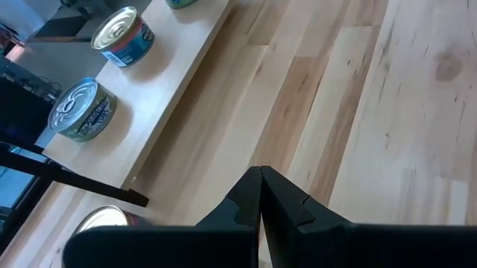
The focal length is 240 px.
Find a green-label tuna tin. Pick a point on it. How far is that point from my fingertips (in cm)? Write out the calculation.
Where the fingertips would meet: at (262, 178), depth ≈ 11.0 cm
Green-label tuna tin: at (82, 112), depth ≈ 30.1 cm
Ahead = object depth - fingertip depth = 30.1 - 11.0 = 19.1 cm
Right of the fingertips ≈ -20.9 cm
Down from the fingertips ≈ -4.8 cm
Distance = √(ahead² + right² + down²) = √(19.1² + (-20.9)² + (-4.8)²) = 28.7 cm
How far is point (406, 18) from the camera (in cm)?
26.1
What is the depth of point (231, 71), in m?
0.34
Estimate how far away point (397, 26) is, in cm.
26.2
